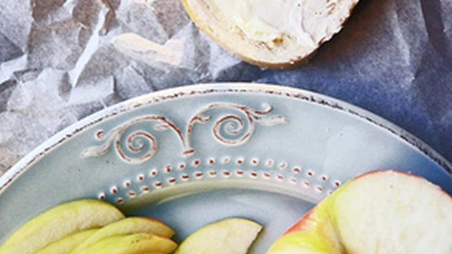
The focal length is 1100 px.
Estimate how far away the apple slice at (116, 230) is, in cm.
41.0
